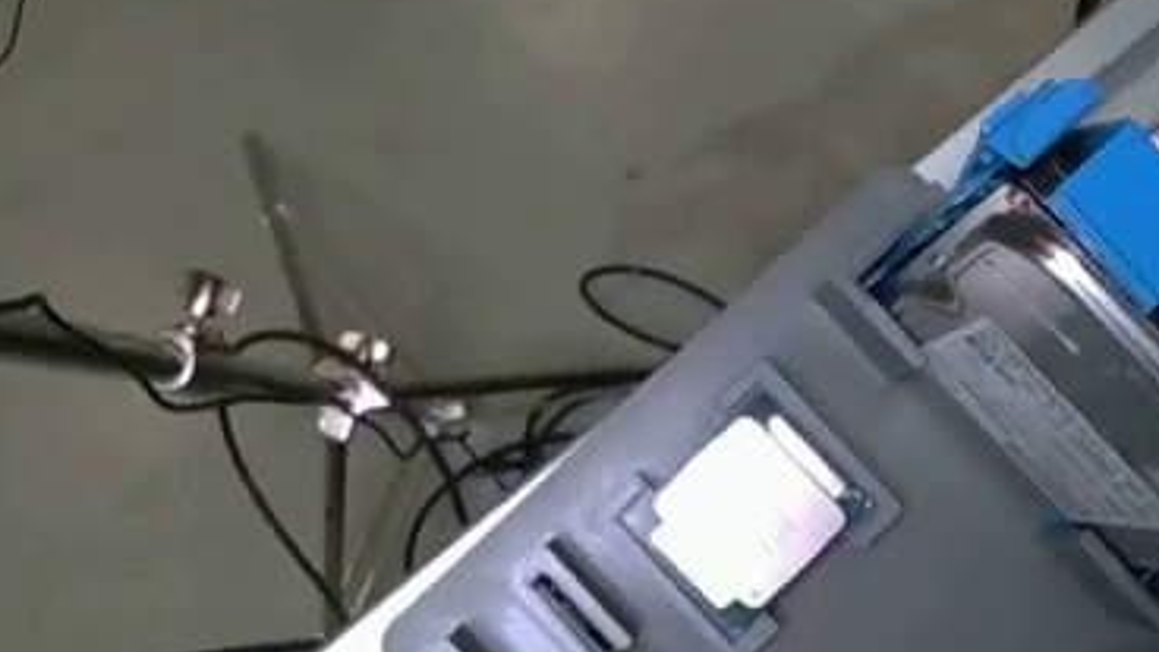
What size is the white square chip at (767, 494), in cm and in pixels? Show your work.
Actual size ≈ 5.0 cm
Endpoints: (685, 577), (814, 448)
Size in pixels = √((814 − 685)² + (577 − 448)²) = 182 px
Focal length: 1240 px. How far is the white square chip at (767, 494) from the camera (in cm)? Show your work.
Depth = focal length × actual size / size in pixels = 1240 × 5.0 / 182 = 34.1 cm
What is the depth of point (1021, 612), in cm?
35.3
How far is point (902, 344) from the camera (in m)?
0.319
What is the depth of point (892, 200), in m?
0.355
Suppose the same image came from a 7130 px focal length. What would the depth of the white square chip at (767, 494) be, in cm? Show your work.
Depth = focal length × actual size / size in pixels = 7130 × 5.0 / 182 = 195.9 cm
